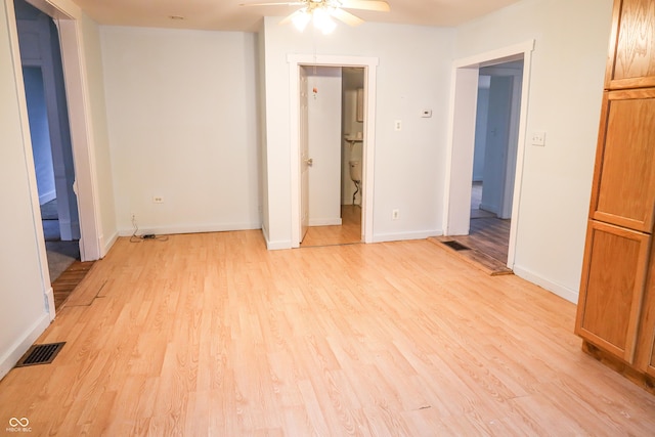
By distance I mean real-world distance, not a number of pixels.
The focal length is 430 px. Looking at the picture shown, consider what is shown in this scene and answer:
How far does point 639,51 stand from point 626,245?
975 millimetres

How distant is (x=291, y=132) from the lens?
4.65 meters

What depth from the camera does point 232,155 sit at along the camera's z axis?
546 cm

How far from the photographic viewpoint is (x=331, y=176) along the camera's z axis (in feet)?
19.1

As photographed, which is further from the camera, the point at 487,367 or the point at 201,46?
the point at 201,46

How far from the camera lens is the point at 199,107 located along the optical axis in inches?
207

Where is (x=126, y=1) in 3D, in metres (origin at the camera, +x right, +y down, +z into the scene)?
(-1.78, -1.92, 3.85)

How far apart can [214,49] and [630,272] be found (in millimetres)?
4717

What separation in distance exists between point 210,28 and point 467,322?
164 inches

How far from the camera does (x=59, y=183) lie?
4824mm

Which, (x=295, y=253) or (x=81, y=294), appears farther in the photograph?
(x=295, y=253)

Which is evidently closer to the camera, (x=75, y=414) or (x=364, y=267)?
(x=75, y=414)

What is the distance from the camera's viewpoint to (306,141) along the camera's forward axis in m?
5.28

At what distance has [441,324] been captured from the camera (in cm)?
303

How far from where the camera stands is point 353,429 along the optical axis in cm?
200

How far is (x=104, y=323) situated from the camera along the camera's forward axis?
3031mm

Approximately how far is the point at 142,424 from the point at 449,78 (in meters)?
4.51

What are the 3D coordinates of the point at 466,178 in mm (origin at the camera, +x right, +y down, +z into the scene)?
(1641, -472, 5137)

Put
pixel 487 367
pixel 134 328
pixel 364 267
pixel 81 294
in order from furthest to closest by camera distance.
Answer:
pixel 364 267 → pixel 81 294 → pixel 134 328 → pixel 487 367

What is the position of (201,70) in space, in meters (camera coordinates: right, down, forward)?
(-1.51, -1.77, 5.18)

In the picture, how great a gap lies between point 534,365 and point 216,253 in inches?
129

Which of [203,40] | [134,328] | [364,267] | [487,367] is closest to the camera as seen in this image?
[487,367]

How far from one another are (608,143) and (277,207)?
10.5ft
